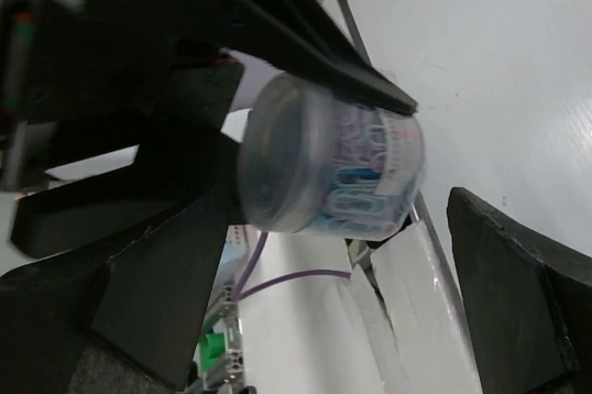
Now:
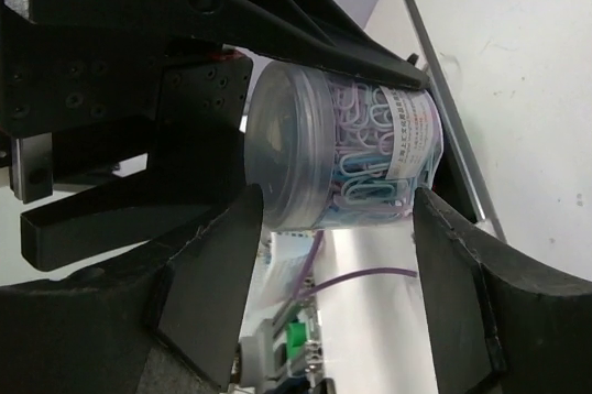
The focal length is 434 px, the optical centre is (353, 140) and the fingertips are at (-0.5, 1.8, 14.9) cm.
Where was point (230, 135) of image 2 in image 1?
[212, 136]
